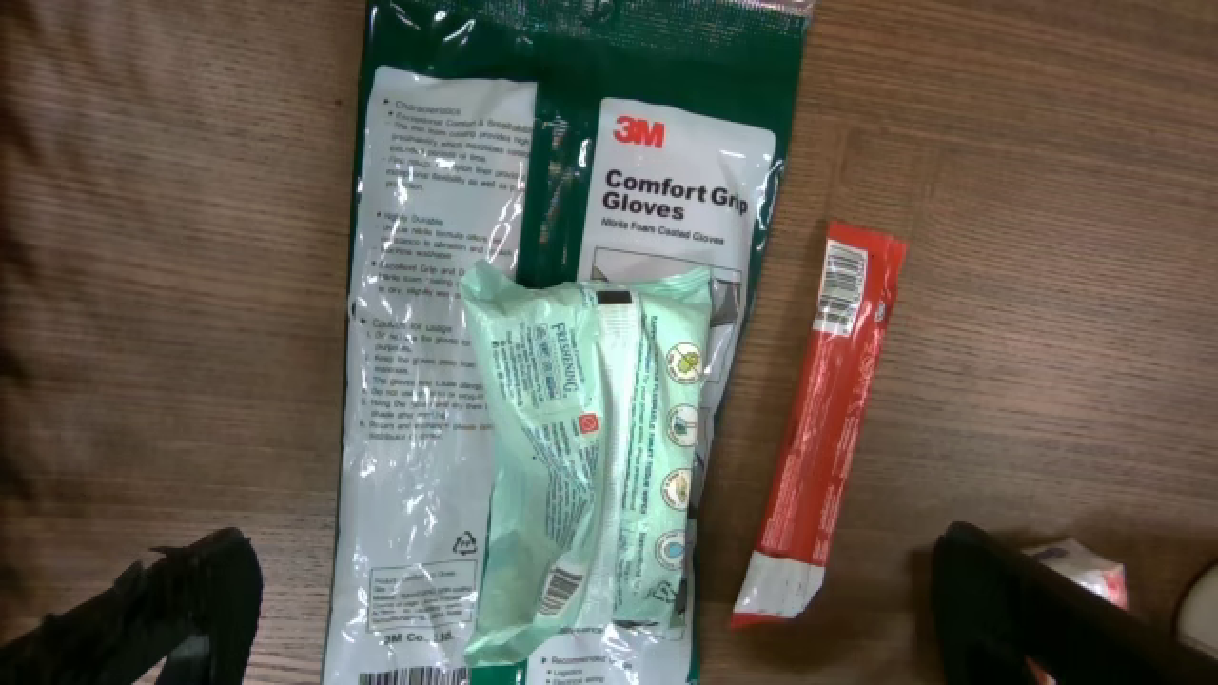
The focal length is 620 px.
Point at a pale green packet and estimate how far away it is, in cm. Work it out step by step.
Pixel: (590, 349)
Edges: (586, 284), (591, 625)
Size in the image = √((591 − 586)² + (625 − 284)²) = 341 px
True size ≈ 10.8 cm
Depth = focal length × true size / size in the image = 620 × 10.8 / 341 = 19.6 cm
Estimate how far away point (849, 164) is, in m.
0.22
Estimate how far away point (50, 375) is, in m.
0.20
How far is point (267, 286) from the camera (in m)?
0.20
